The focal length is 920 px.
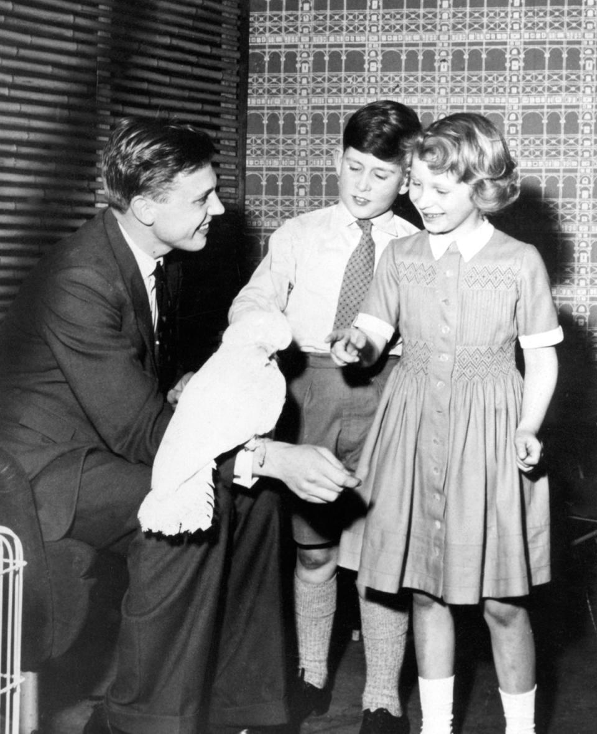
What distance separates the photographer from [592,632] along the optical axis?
3.05 meters

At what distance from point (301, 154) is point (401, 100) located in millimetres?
478

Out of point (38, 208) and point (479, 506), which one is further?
point (38, 208)

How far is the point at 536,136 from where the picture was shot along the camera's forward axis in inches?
146

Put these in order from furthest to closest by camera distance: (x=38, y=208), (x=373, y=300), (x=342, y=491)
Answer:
1. (x=38, y=208)
2. (x=373, y=300)
3. (x=342, y=491)

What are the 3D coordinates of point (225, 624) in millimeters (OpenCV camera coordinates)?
(-170, 598, 2146)

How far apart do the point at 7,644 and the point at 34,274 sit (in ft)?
2.79

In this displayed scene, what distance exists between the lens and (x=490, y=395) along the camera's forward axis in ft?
6.99

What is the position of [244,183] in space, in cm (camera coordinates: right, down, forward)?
(-24, -80, 401)

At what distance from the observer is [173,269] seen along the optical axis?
8.80 feet

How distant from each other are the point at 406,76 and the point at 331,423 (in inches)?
74.2

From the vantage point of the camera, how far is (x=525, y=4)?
3654 mm

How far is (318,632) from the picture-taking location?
254 centimetres

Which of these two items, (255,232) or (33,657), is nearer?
(33,657)

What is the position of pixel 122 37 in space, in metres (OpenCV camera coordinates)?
(-0.62, -1.17, 3.27)

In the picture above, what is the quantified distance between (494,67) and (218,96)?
3.70 feet

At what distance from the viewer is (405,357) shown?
226cm

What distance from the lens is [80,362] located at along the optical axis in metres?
2.09

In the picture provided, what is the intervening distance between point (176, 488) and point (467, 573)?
0.71 meters

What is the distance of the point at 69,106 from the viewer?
3.05m

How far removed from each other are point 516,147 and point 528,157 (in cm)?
7

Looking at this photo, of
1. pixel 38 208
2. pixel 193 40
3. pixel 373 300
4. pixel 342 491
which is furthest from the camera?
pixel 193 40
